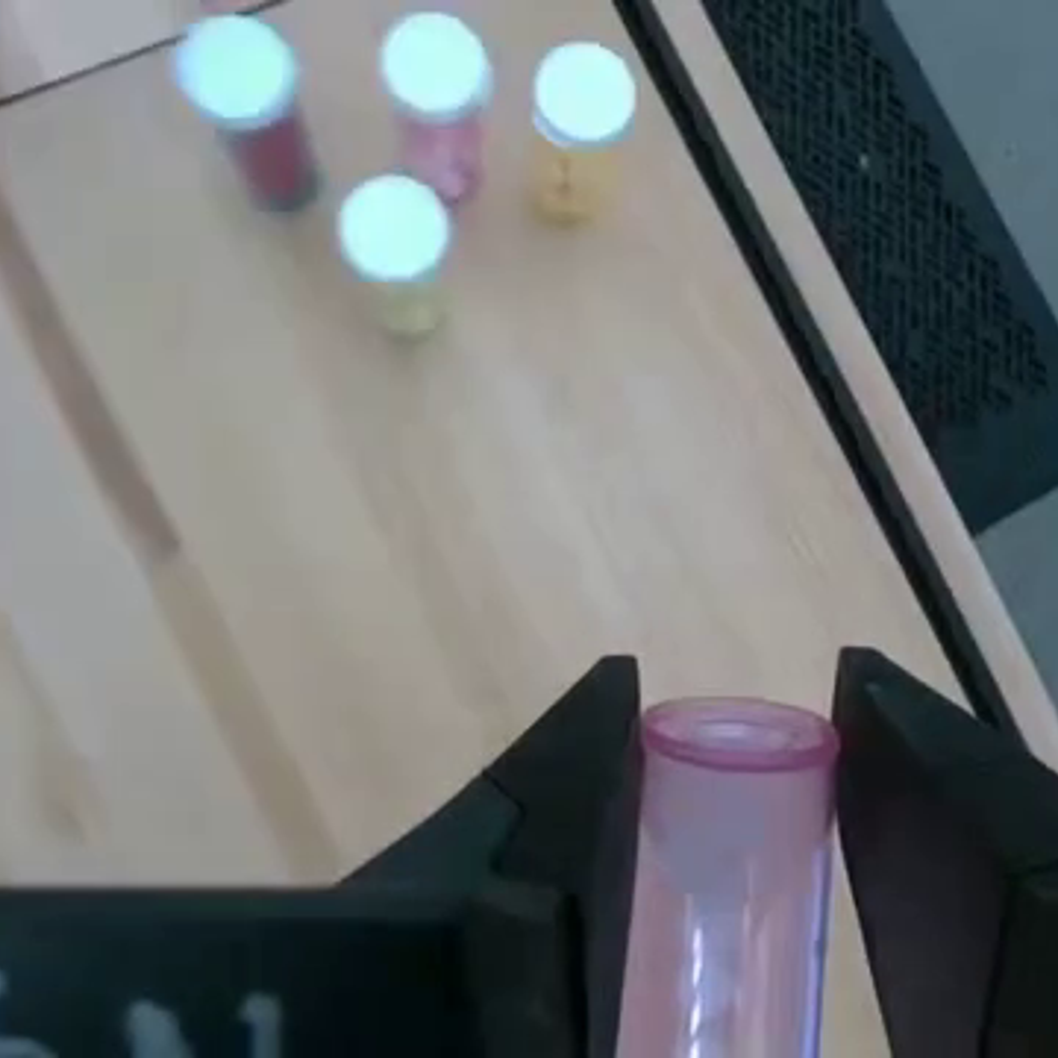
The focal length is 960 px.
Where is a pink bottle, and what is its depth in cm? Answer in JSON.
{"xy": [436, 69], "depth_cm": 23.7}
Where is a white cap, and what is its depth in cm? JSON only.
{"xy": [580, 89], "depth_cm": 24.3}
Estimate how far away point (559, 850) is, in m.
0.066
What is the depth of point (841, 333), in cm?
35.0
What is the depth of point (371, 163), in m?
0.295
